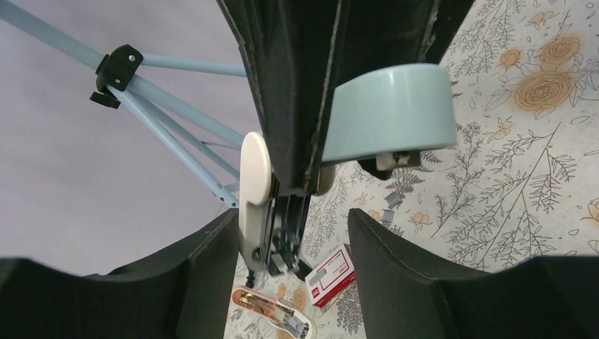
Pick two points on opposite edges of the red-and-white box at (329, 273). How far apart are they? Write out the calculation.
Real size ≈ 4.0 cm
Edge pixels: (320, 264), (344, 288)
Size in the image = √((344 − 320)² + (288 − 264)²) = 34 px
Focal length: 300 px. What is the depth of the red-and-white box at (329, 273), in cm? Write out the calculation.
Depth = focal length × real size / size in the image = 300 × 4.0 / 34 = 35.3 cm
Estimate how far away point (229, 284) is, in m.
0.122
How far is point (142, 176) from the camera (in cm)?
58.4
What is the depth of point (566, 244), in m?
0.206
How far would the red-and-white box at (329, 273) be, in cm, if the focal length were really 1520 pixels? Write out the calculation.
Depth = focal length × real size / size in the image = 1520 × 4.0 / 34 = 178.8 cm
